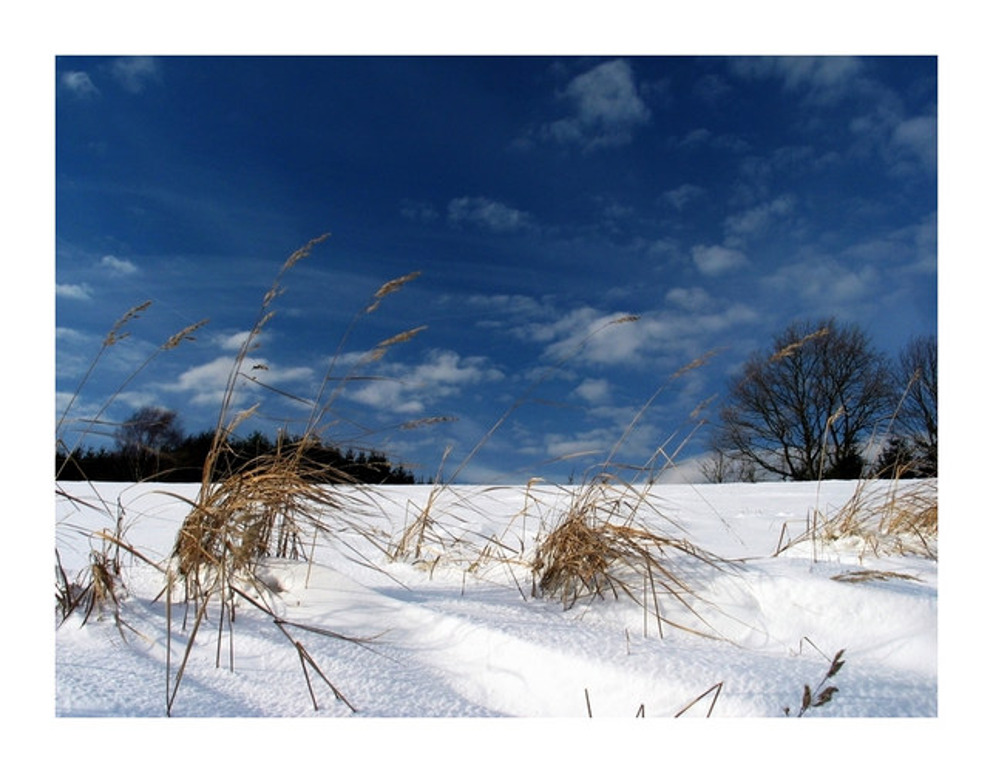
What's the depth of the surface at (712, 619) in this frame? A rough figure will do. Spell it out. -> Two hundred sixty-nine centimetres
Calculate the distance from the grass clump at pixel (618, 555) to the surface at (728, 622). A rough figure will do. Spell it out. -> Thirty-eight centimetres
Is the surface at (445, 656) nearer to the camera than the grass clump at pixel (618, 555), or the other way round? -> The surface at (445, 656)
Guess how far the surface at (728, 622) is from the lens. A rough figure will do. Spell it out. -> Two hundred sixty-seven centimetres
Please give distance of the surface at (589, 569) from the surface at (712, 619). A rough figure will do. Spell it out. -> Thirty-nine centimetres
